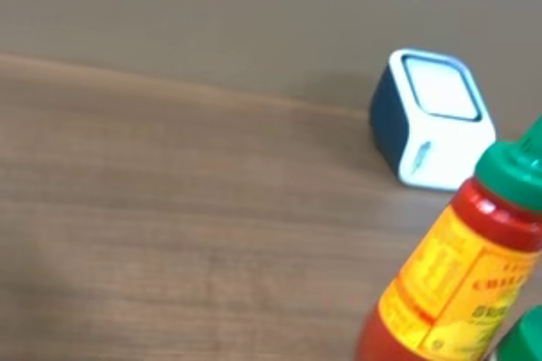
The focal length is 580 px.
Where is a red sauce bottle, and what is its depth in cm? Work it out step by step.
Position in the image: (438, 315)
Edge pixels: (433, 225), (524, 279)
Span in pixels = √((524 − 433)² + (279 − 225)²) = 106 px
Actual span ≈ 4.7 cm
Distance = focal length × actual span ÷ span in pixels = 580 × 4.7 ÷ 106 = 25.7 cm
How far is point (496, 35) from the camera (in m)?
0.621
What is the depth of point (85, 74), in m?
0.588
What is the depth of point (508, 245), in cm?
26.0
